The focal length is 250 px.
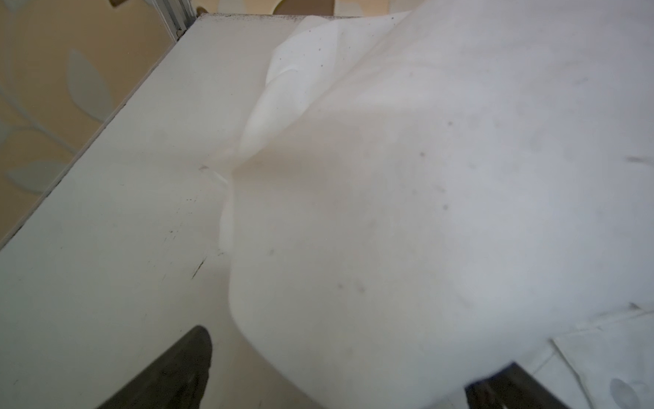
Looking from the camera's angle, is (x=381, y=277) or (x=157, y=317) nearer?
(x=381, y=277)

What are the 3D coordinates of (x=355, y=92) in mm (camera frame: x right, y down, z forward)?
(10, -38, 88)

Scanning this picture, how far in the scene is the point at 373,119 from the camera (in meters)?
0.080

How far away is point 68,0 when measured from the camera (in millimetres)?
262

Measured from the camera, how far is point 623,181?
0.061m

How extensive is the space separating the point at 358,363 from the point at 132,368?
0.144 metres

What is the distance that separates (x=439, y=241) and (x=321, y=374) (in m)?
0.043

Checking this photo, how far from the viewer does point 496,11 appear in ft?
0.306

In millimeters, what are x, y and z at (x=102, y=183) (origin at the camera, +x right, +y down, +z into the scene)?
(-182, -17, 206)

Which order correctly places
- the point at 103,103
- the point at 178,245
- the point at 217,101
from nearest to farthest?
the point at 178,245 < the point at 217,101 < the point at 103,103

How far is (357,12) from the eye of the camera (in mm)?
350

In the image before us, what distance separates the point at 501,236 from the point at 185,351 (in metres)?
0.098

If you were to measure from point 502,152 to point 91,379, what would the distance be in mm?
211

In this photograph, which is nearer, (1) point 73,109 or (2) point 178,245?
(2) point 178,245

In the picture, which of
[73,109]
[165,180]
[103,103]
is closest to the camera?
[165,180]

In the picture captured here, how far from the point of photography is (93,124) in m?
0.298

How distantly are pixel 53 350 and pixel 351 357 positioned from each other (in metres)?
0.184

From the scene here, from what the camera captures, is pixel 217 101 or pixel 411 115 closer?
pixel 411 115

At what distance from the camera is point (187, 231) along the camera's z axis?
179mm

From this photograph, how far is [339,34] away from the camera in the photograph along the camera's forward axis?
20.0cm

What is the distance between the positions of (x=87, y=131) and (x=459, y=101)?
0.388 meters

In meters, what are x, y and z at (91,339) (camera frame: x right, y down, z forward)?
(-0.133, 0.071, 0.147)

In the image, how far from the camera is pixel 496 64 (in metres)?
0.080
